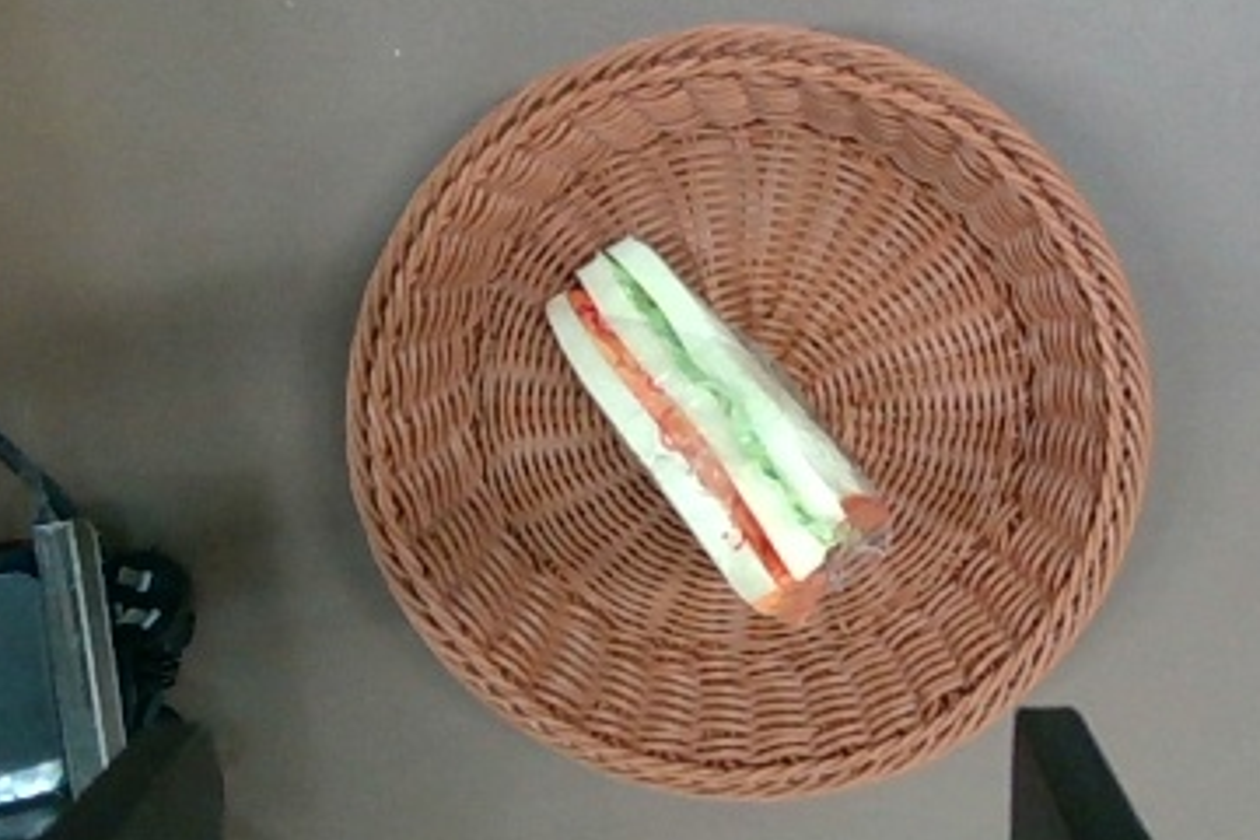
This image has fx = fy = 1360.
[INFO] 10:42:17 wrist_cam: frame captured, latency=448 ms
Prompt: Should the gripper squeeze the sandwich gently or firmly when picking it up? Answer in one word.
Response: Gently

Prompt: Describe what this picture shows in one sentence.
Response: A wrapped sandwich with red and green fillings lies in a round, reddish-brown woven basket on a grey surface, with dark gripper fingers at the bottom corners and some dark equipment at the left edge.

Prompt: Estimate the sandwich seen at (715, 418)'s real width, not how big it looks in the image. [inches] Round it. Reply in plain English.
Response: To grasp the sandwich seen at (715, 418), the gripper must open about 2 inches.

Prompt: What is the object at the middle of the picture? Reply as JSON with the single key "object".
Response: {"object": "sandwich"}

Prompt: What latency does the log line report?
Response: 448 ms

